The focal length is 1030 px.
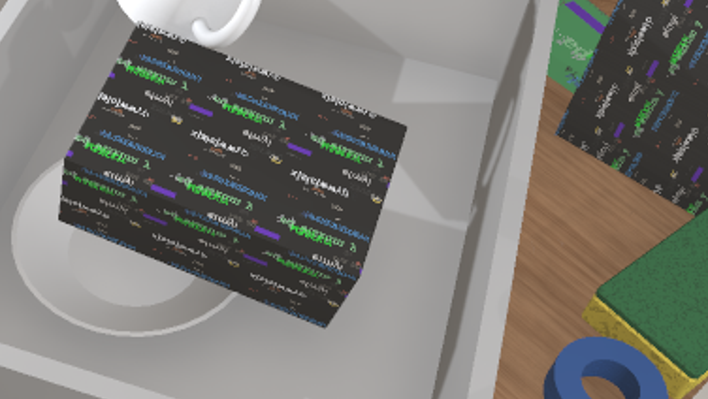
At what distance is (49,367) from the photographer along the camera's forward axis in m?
0.42

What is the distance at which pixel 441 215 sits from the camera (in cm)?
67.3

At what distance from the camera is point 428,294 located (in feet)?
2.07

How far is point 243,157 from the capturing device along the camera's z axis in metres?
0.55

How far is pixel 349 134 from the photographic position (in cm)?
58.1

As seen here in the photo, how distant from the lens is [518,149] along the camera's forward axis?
21.83 inches

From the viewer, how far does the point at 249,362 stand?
1.899ft

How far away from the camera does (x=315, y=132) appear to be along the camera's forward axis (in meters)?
0.57
